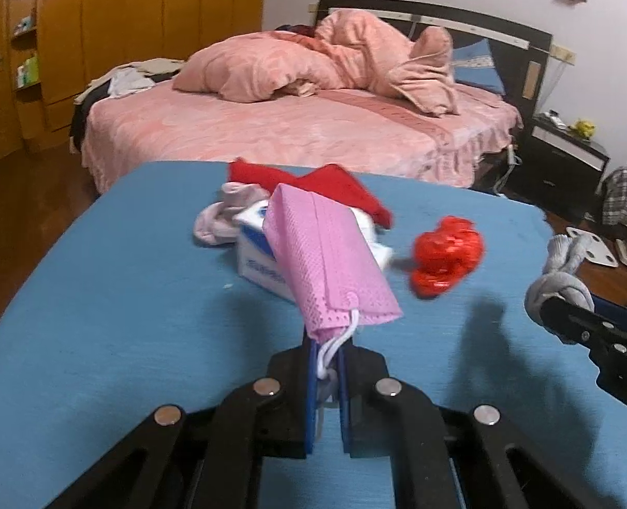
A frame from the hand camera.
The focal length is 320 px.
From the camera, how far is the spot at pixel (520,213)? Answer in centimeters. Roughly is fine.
37 cm
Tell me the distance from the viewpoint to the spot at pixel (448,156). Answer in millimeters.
860 mm
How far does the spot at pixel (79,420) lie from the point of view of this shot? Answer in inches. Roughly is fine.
5 in
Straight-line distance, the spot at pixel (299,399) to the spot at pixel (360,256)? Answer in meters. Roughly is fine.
0.06 m
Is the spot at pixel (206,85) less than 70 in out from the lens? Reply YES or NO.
YES
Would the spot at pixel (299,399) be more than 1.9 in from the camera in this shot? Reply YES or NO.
YES
